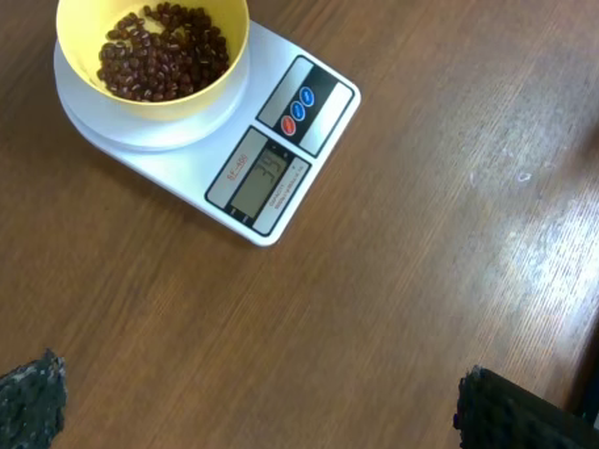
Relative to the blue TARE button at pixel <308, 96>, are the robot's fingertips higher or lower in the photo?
lower

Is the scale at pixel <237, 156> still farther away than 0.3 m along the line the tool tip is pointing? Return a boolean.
false

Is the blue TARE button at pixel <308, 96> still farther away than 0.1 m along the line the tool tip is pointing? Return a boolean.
true

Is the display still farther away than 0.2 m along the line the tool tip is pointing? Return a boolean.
true

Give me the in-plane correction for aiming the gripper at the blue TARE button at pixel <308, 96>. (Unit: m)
right 0.031 m; up 0.024 m

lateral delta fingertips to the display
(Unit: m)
right 0.001 m

